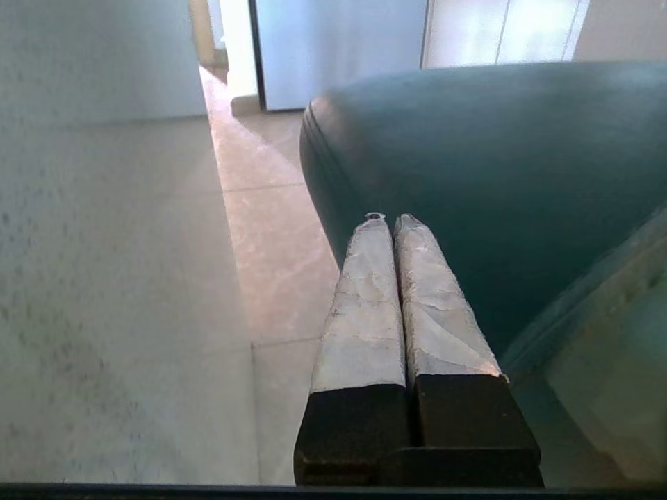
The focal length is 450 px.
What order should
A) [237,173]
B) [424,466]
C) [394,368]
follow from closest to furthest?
[424,466] < [394,368] < [237,173]

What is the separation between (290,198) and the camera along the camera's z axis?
1.406 m

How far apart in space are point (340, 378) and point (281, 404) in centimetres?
81.0

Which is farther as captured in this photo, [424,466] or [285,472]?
[285,472]

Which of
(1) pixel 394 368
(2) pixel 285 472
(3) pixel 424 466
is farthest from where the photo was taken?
(2) pixel 285 472

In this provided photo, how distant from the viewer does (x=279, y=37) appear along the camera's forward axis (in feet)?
5.299

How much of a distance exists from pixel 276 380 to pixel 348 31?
1304mm

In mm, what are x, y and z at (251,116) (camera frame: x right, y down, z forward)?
(-323, -533, 1825)

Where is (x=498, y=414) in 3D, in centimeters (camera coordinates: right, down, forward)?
(2.7, 2.7, 7.2)

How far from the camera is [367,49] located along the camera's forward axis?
1.695 metres

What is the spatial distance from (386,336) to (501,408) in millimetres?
26

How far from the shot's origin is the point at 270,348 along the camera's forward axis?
0.946m

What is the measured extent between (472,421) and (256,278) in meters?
1.066

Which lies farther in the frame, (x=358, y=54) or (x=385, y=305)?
(x=358, y=54)

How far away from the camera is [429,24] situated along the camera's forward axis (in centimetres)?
176.8

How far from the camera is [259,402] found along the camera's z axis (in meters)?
0.842

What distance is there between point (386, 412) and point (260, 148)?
1626 millimetres

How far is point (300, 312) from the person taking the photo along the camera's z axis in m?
1.026

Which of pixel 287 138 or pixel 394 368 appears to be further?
pixel 287 138

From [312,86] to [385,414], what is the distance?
1.807 metres

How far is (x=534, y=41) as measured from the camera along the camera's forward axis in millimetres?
1891

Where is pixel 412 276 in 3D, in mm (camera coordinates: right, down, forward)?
(19, 6, 107)

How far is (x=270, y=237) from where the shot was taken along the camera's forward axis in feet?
4.089
